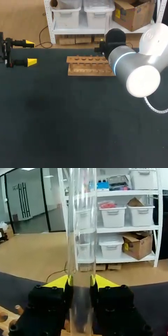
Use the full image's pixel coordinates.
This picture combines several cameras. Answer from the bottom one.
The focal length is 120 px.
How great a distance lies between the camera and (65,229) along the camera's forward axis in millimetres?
3423

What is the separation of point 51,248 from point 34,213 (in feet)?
5.341

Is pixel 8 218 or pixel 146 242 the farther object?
pixel 8 218

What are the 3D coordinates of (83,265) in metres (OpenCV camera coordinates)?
(0.000, 0.010, 0.093)

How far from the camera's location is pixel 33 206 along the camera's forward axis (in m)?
3.254

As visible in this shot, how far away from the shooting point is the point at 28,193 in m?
3.074

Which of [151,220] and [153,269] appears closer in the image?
[151,220]

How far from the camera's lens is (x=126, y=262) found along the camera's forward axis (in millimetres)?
1673

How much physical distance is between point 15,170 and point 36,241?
251.4 cm

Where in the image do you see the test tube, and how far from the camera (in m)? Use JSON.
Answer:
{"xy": [80, 253], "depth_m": 0.093}

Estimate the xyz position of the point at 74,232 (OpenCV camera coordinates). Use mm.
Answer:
(-7, -15, 93)

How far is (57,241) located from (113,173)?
193.1 cm

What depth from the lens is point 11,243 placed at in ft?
9.610

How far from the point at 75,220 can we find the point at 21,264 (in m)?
2.190

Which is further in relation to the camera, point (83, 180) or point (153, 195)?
point (153, 195)

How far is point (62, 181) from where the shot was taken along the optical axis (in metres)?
1.180

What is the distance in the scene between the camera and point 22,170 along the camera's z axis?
2.744m

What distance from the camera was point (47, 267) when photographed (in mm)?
1831
